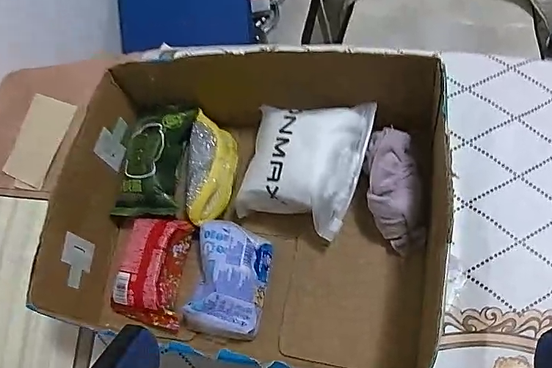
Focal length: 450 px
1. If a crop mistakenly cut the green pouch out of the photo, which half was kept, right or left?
Right
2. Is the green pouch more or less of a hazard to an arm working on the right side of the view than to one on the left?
Less
